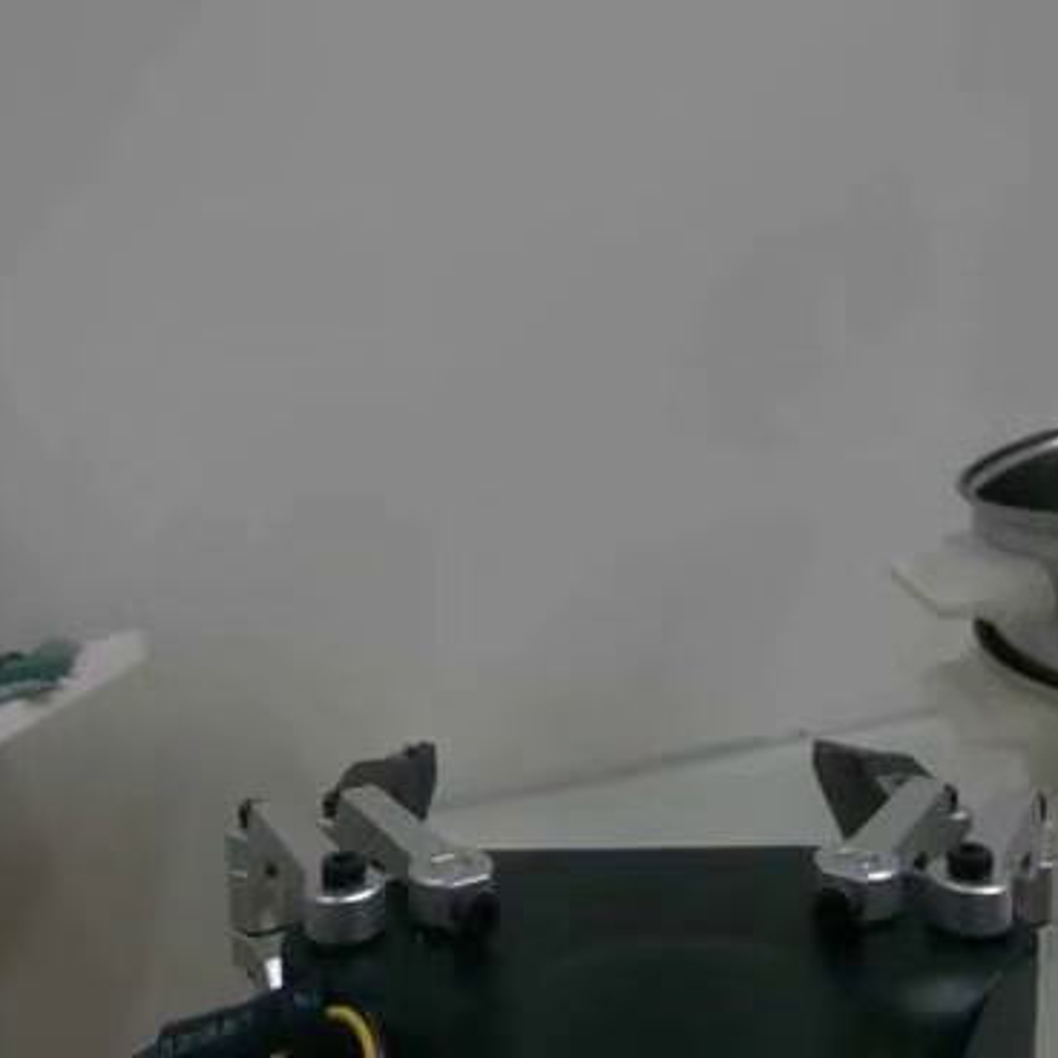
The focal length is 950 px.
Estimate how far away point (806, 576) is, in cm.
72.3
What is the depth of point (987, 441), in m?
0.693
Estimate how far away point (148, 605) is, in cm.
76.5
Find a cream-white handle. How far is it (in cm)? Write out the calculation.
Location: (967, 582)
Edge pixels: (895, 577), (1050, 577)
Apparent size = 1050 - 895 = 155 px
Physical size ≈ 6.4 cm
Distance from the camera = focal length * physical size / apparent size = 950 * 6.4 / 155 = 39.2 cm
